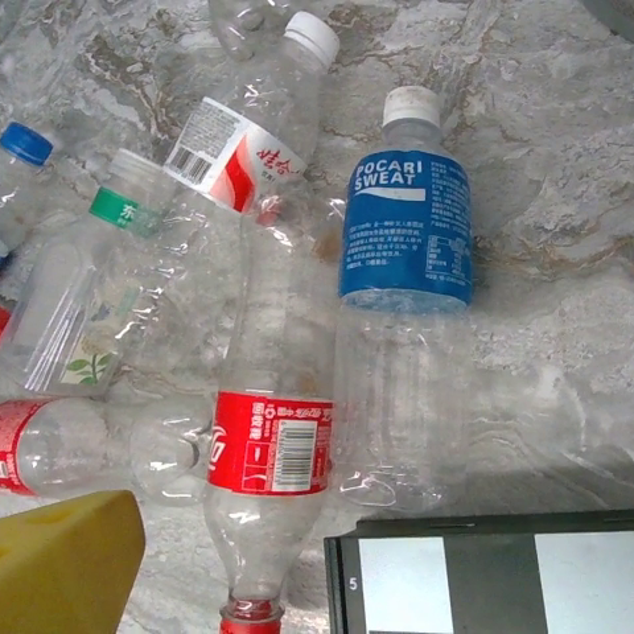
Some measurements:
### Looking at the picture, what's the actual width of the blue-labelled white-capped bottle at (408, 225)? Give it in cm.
6.2 cm

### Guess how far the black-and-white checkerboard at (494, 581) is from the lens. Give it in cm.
21.6 cm

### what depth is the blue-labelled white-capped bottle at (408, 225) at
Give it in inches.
9.3 in

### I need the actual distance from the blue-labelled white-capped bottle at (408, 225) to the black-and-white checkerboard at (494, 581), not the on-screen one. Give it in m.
0.159 m

